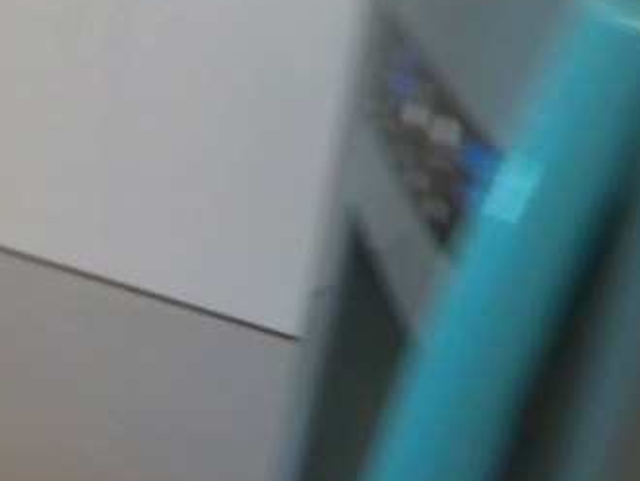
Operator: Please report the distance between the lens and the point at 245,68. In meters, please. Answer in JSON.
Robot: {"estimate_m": 0.539}
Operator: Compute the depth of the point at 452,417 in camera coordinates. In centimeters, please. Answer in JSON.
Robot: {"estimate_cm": 19.8}
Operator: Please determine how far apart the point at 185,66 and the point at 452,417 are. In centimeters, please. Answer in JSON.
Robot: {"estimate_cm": 37.5}
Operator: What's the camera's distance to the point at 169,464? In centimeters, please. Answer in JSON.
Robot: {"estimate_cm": 64.9}
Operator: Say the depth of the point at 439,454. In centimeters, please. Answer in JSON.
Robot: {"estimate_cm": 20.2}
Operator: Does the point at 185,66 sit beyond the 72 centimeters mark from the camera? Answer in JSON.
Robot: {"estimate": false}
